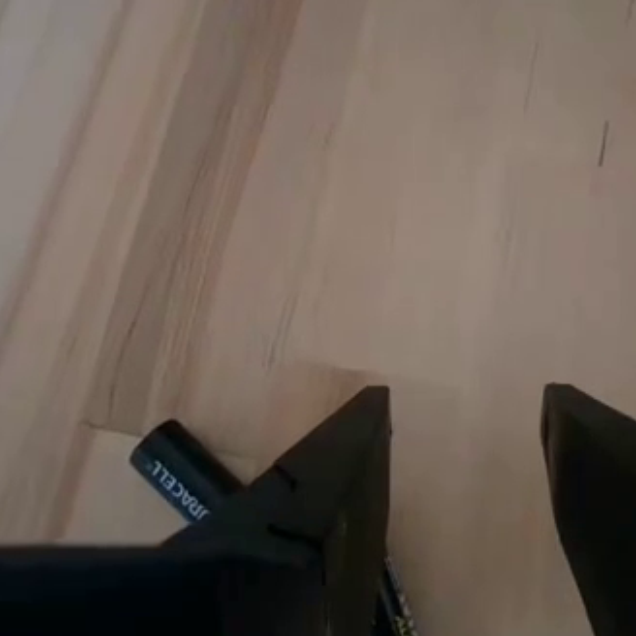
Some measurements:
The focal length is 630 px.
Along the gripper's own axes, the black battery @ (177, 481) is offset from the fingertips by 6.0 cm to the left, 2.8 cm down and 1.9 cm forward.
